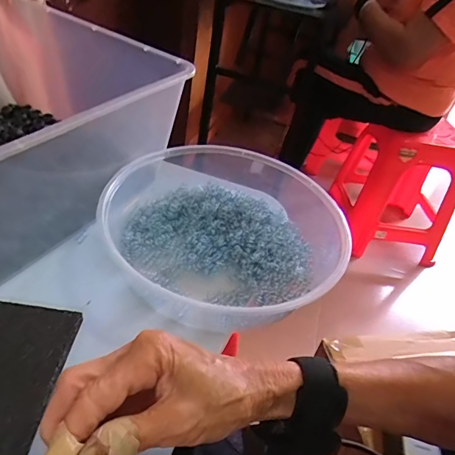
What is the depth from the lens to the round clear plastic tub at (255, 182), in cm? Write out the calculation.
Edges: (101, 238), (350, 238)
Real size parallel to the image plane ≈ 25.8 cm
Size in pixels = 350 - 101 = 249 px
Focal length ≈ 420 px
Distance = focal length * real size / size in pixels = 420 * 25.8 / 249 = 43.5 cm
